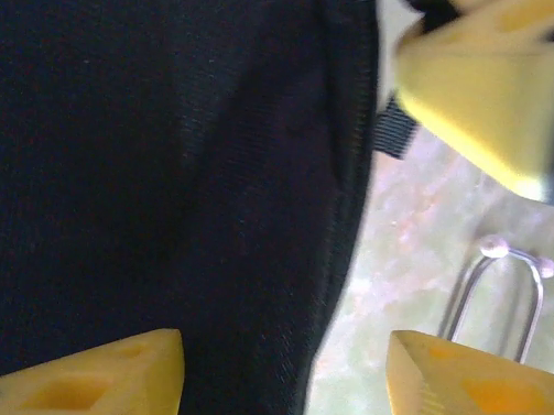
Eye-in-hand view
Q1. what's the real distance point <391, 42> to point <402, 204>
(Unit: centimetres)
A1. 7.6

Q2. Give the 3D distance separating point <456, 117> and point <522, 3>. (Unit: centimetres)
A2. 2.4

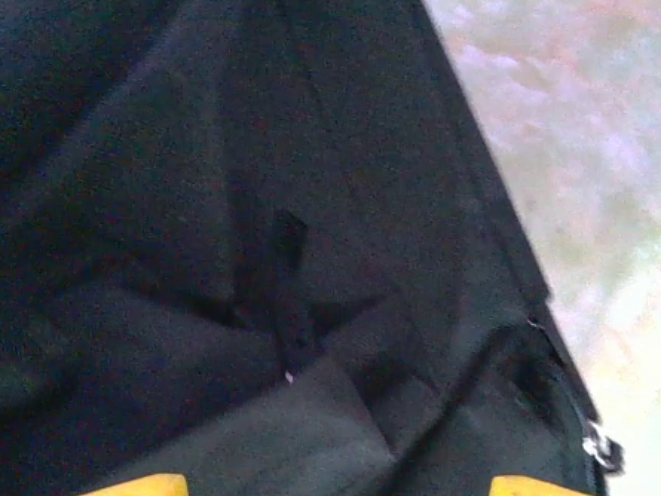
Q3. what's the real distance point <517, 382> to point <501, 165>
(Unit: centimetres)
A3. 13.9

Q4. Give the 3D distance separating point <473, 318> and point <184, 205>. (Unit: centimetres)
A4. 10.5

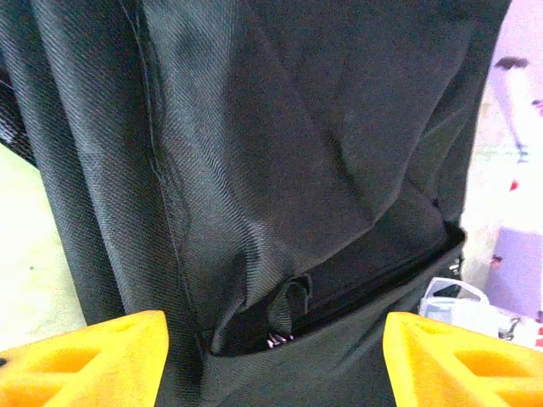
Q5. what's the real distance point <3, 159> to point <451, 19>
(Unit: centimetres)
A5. 24.6

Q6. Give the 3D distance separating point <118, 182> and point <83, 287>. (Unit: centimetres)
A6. 6.2

